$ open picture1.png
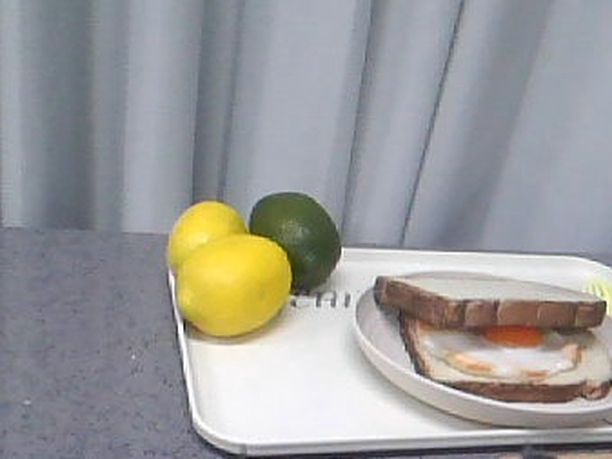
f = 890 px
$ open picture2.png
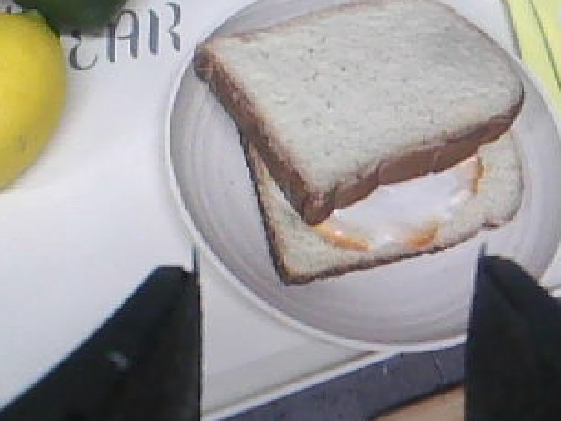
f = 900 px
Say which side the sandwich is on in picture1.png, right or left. right
